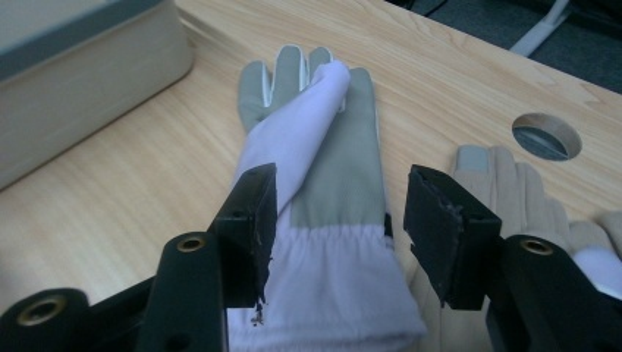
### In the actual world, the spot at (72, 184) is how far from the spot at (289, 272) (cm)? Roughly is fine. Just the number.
19

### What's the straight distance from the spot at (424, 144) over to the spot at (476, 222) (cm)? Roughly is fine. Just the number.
19

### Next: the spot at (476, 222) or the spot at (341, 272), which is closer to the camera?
spot at (476, 222)

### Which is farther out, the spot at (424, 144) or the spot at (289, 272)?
spot at (424, 144)

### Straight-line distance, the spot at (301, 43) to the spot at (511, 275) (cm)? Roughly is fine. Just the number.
31

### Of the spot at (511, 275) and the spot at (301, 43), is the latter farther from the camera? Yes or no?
Yes

